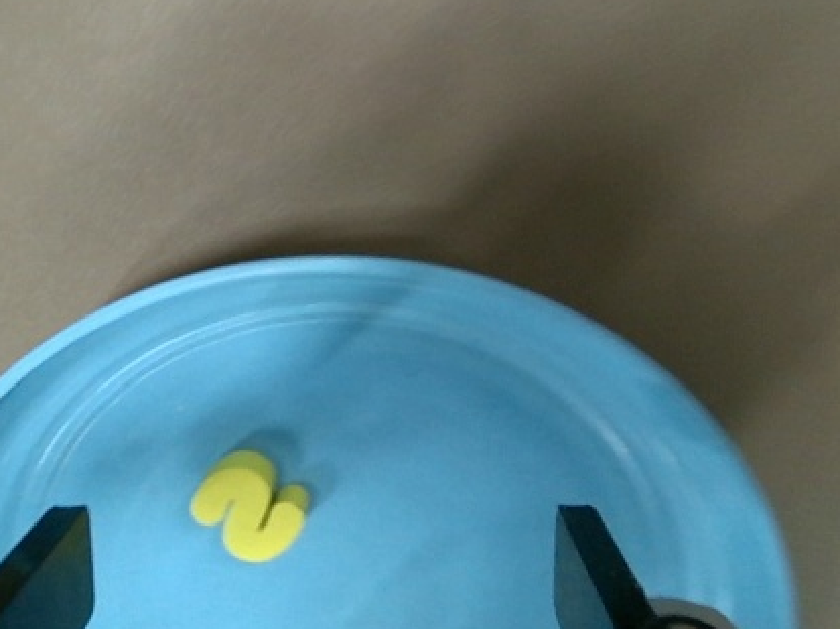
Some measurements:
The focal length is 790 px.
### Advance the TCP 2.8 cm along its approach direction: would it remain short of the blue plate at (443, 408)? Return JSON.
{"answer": false}

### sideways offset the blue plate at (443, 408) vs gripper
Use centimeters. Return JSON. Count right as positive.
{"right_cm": 2.6}

